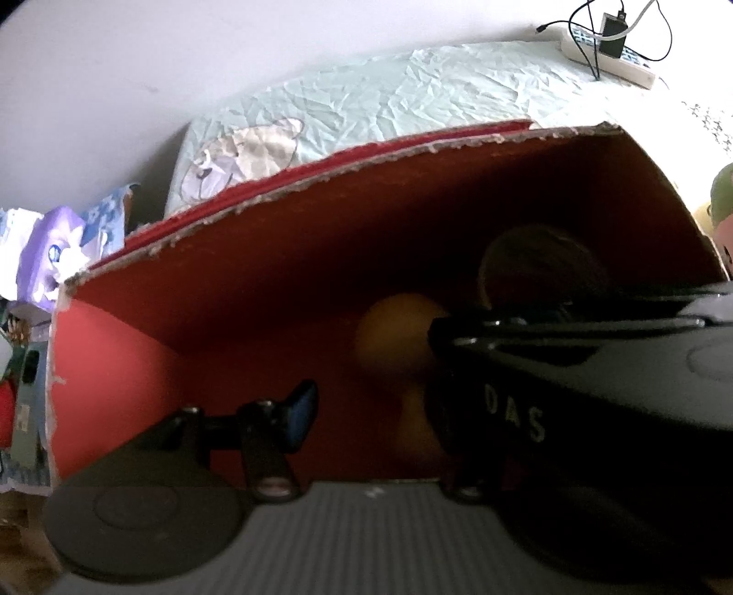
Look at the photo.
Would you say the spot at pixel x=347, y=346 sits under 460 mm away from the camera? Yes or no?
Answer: yes
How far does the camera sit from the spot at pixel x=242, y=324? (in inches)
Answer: It's about 8.3 in away.
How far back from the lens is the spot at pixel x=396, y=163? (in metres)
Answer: Its depth is about 0.129 m.
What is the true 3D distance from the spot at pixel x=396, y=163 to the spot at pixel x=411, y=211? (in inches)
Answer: My estimate is 1.2 in.
